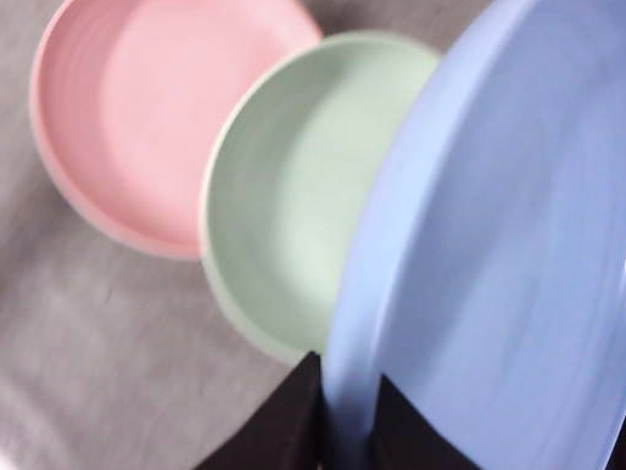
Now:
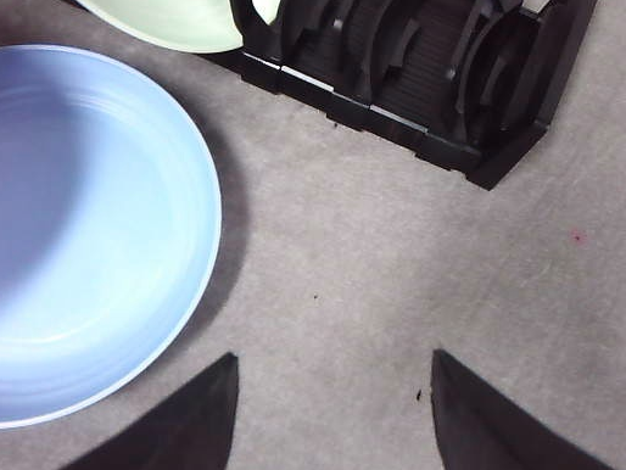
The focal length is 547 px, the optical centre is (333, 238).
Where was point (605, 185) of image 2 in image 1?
out of view
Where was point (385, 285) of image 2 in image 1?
out of view
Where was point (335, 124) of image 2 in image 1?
hidden
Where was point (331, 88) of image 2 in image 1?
hidden
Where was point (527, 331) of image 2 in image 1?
out of view
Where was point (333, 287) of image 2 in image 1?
out of view
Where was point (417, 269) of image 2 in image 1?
out of view
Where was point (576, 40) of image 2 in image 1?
out of view
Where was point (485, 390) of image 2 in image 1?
on the gripper
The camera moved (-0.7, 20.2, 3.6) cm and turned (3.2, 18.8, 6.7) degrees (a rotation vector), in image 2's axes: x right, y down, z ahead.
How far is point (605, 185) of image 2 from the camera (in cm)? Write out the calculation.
Same point in image 1: out of view, so can't triangulate
Estimated depth ~ 33.5 cm
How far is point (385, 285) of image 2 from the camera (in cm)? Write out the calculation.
Same point in image 1: out of view, so can't triangulate
Estimated depth ~ 30.9 cm
